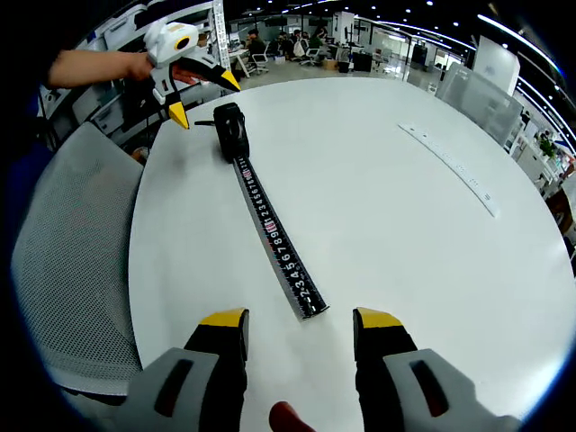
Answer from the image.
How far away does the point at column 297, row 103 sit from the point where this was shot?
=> Roughly 16.9 in
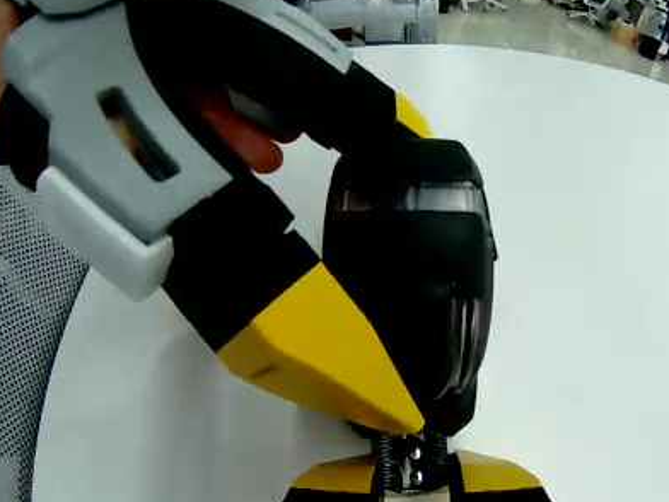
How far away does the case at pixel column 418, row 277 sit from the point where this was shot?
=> Roughly 3.0 in
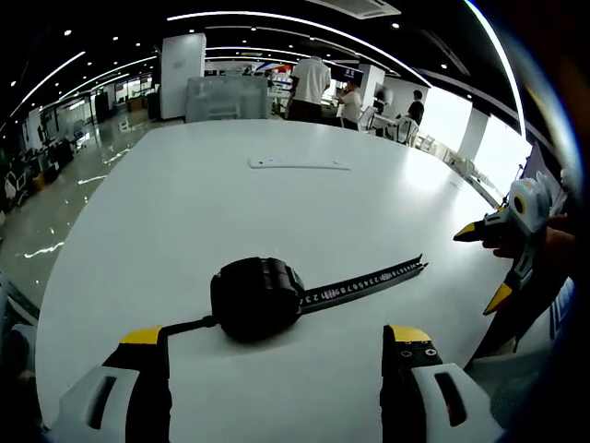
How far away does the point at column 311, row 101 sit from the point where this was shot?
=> Roughly 100.9 in
